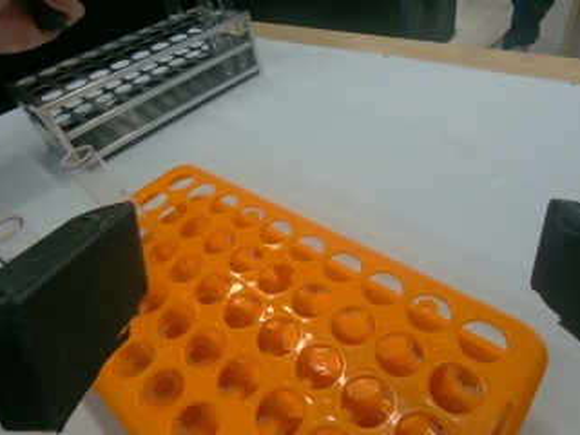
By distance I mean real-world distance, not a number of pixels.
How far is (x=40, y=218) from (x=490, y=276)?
1.178ft

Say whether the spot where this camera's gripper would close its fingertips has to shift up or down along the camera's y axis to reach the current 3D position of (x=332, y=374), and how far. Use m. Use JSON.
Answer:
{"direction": "down", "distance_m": 0.055}

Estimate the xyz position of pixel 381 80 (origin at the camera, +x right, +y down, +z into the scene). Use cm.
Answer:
(10.0, -15.0, 42.5)

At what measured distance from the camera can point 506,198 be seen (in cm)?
26.1

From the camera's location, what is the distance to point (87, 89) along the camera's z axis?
367mm

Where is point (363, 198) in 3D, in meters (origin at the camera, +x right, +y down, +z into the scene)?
(0.055, -0.014, 0.290)

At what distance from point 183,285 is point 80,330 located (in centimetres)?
12.9

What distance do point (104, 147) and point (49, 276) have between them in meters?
0.38

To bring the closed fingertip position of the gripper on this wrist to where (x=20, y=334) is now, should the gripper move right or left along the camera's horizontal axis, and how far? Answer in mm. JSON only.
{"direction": "left", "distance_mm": 53}

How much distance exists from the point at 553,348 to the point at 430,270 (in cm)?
7.2

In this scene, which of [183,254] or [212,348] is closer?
[212,348]

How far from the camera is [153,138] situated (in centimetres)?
42.3

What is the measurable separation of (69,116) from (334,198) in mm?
260

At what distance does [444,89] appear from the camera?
0.38 metres

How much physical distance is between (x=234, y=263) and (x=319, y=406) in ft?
0.28

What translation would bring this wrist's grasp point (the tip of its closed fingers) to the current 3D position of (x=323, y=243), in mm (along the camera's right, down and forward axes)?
(3, 7, 89)

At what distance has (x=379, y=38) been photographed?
0.57 m

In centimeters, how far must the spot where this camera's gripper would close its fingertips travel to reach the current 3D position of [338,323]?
6.7

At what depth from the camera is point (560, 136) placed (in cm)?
29.8

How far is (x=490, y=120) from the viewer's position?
332mm

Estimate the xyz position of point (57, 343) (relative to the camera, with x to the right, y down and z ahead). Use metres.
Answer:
(-0.037, 0.020, 0.064)

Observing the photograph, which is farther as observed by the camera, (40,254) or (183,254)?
(183,254)

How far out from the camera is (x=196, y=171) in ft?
0.89

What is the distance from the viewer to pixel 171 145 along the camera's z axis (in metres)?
0.40

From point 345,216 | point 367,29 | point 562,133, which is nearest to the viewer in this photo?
point 345,216

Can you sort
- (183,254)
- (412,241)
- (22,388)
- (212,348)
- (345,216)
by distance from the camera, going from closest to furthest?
(22,388) → (212,348) → (183,254) → (412,241) → (345,216)

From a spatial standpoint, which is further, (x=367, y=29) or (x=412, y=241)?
(x=367, y=29)
